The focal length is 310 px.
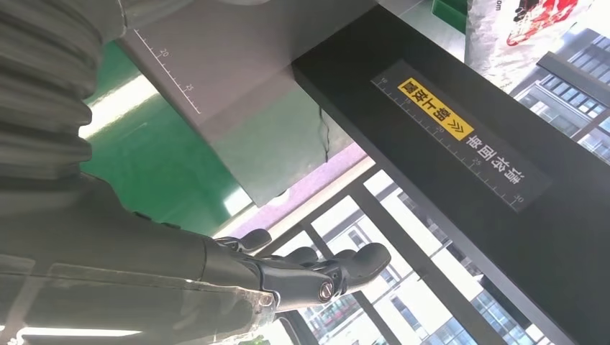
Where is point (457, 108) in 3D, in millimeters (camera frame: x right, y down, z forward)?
(163, -72, 327)

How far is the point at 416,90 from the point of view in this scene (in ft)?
1.129

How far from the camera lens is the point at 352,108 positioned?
13.83 inches

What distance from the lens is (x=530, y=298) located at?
0.833 ft

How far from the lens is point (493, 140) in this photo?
1.009 feet

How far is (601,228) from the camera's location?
10.33 inches

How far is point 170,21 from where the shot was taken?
0.922ft

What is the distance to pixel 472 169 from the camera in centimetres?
30.1

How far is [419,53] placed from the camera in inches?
14.22

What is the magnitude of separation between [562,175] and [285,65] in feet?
1.043

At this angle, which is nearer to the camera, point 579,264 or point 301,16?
point 579,264

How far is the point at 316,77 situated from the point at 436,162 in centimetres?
17.1

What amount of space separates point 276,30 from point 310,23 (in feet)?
0.149

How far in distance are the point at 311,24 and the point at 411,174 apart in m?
0.210

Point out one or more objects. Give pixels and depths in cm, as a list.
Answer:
- column (460, 144): 31.2 cm

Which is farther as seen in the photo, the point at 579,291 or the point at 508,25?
the point at 508,25

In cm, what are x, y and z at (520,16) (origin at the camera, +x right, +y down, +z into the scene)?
(23.8, -17.6, 33.7)
